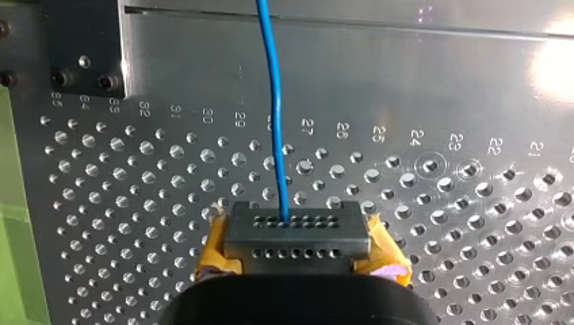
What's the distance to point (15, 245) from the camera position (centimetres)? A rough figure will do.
I'd estimate 31 centimetres.
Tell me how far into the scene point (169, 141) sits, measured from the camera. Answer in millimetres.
Roughly 251 millimetres.
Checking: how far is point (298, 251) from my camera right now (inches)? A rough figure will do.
Maybe 5 inches.
